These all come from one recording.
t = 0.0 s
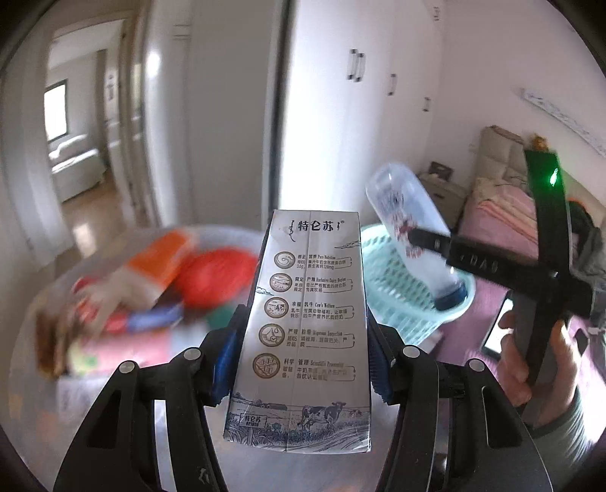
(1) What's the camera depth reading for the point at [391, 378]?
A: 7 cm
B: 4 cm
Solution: A
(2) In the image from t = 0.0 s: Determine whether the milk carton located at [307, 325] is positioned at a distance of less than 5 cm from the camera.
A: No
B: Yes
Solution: A
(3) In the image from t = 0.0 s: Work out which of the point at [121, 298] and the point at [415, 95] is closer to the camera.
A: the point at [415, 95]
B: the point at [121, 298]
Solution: B
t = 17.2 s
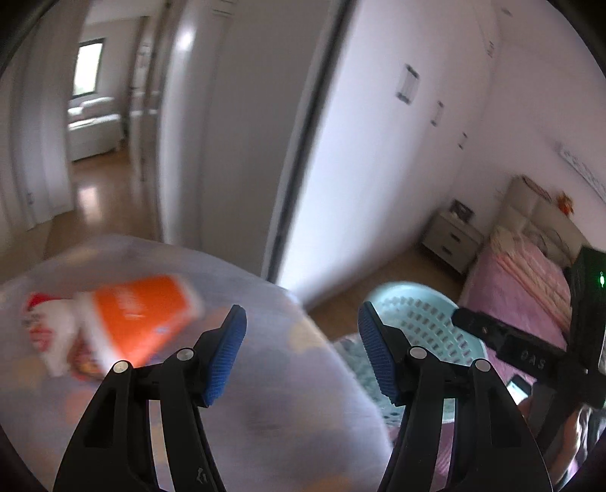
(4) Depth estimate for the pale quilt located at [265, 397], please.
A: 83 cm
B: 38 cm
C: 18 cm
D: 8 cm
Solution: C
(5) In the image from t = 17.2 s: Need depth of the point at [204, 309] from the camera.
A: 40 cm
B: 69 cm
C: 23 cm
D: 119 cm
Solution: C
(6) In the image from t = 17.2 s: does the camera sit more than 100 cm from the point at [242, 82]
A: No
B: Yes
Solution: A
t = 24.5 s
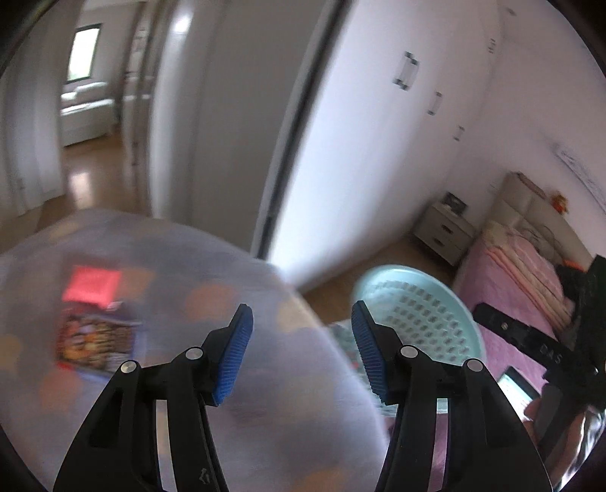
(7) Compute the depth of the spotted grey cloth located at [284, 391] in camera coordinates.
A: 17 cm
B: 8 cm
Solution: A
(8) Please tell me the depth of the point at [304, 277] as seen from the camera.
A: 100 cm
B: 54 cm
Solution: A
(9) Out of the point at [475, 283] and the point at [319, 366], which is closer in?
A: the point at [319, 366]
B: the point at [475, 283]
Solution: A
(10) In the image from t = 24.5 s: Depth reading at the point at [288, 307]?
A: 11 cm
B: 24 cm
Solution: B
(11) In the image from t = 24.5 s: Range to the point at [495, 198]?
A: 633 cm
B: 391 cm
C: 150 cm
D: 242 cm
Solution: C
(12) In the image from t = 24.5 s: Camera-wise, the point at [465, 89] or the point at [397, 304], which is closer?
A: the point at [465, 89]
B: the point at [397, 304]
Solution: B
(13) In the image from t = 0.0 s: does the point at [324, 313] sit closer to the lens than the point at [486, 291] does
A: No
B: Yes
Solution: B
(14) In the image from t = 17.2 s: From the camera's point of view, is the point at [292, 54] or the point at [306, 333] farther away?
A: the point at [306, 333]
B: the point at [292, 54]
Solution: B
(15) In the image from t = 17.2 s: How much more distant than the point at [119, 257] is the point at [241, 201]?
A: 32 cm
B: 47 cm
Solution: B
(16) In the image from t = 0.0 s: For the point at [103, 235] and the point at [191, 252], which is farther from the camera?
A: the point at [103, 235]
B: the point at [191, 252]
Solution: A
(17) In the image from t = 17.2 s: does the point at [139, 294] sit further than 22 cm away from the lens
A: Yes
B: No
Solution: B
